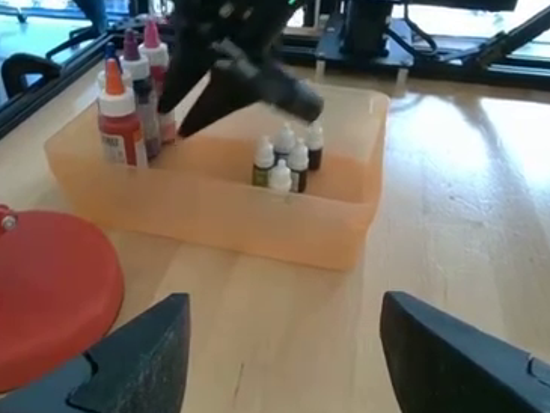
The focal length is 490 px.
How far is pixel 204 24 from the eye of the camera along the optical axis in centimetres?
37.3

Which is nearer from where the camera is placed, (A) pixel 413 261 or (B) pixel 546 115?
(A) pixel 413 261

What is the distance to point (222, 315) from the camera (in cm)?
31.9

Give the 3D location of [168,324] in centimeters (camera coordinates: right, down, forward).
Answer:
(-1.9, 2.1, 8.5)

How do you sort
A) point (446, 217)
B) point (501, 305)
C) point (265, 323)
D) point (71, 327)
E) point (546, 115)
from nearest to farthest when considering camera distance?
point (71, 327) → point (265, 323) → point (501, 305) → point (446, 217) → point (546, 115)

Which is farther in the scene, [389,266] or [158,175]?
[389,266]

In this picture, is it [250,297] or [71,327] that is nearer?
[71,327]

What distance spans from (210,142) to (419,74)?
33.3cm

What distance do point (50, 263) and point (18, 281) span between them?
0.023 m

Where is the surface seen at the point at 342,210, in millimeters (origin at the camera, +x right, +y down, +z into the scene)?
(43, 3, 321)

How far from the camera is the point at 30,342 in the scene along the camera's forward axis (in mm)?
253

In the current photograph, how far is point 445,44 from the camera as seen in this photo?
2.348 ft

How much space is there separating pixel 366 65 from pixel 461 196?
0.281 meters

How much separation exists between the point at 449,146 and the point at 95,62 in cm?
47.4

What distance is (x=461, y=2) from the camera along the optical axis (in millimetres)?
925

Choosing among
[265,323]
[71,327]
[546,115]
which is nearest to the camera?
[71,327]

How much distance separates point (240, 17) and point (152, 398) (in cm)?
33.0

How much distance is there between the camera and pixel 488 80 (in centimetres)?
67.5

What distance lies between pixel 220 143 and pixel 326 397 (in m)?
0.306

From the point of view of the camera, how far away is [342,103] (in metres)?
0.467

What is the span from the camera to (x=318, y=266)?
364 mm

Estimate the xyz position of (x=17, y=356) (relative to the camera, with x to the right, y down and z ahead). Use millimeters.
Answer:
(-139, 81, 247)

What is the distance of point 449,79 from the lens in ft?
2.244
